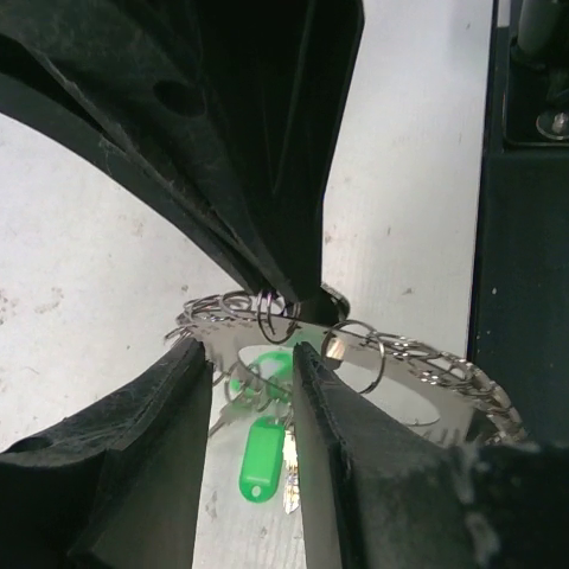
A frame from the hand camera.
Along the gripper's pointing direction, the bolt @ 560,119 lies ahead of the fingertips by 25cm.
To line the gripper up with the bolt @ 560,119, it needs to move 21cm to the right.
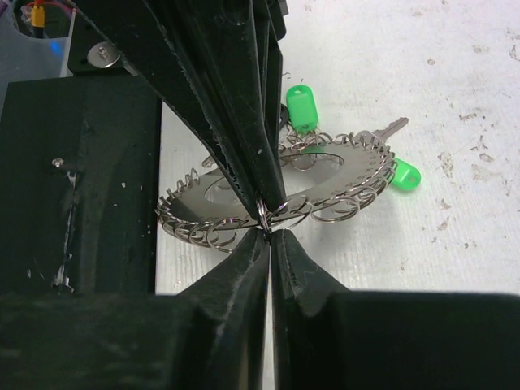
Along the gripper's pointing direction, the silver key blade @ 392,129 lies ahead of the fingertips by 14cm.
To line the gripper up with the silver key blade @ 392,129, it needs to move 10cm to the right.
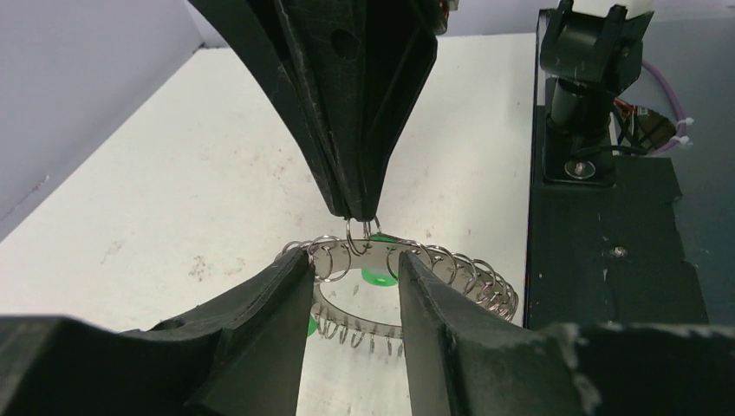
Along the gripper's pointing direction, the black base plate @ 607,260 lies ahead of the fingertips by 11cm.
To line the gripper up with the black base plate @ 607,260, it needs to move 23cm to the right.
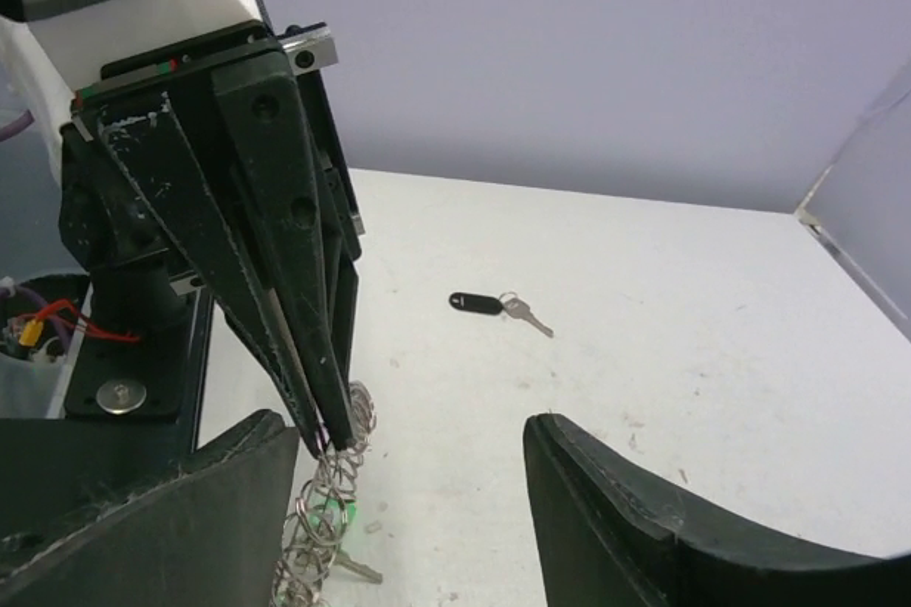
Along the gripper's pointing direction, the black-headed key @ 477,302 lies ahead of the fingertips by 31cm.
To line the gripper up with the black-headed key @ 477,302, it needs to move 5cm to the right.
